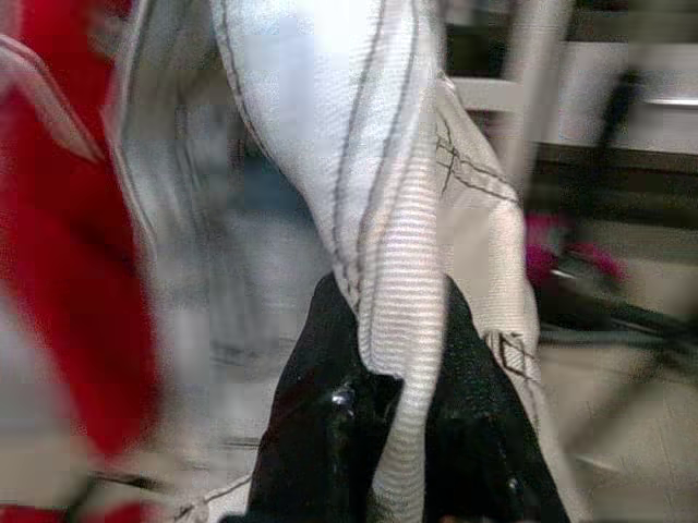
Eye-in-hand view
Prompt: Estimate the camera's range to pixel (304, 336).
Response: From the lens, pixel (304, 336) is about 70 millimetres away.

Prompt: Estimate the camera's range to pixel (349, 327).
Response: From the lens, pixel (349, 327) is about 62 millimetres away.

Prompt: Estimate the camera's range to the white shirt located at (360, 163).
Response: From the lens, the white shirt located at (360, 163) is about 61 millimetres away.

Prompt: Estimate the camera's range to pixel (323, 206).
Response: From the lens, pixel (323, 206) is about 65 millimetres away.

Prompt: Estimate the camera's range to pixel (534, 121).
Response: From the lens, pixel (534, 121) is about 876 millimetres away.

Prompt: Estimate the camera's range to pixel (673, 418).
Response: From the lens, pixel (673, 418) is about 836 millimetres away.

